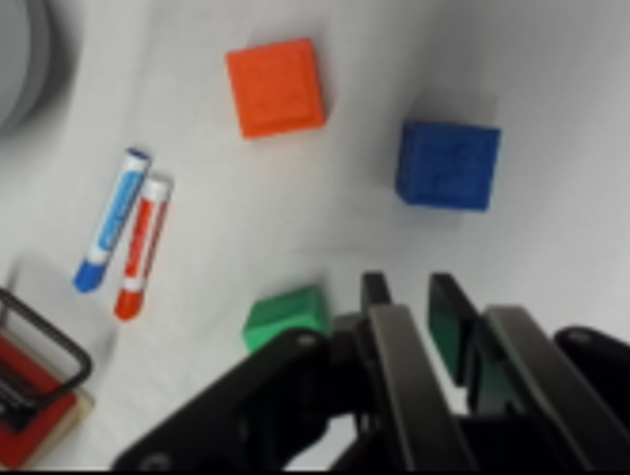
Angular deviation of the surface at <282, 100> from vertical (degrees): 89 deg
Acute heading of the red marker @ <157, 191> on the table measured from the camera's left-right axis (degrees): 73 deg
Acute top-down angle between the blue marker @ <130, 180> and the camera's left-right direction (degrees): 63 deg
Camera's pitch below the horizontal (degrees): 76 deg
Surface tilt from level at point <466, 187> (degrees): 2 deg
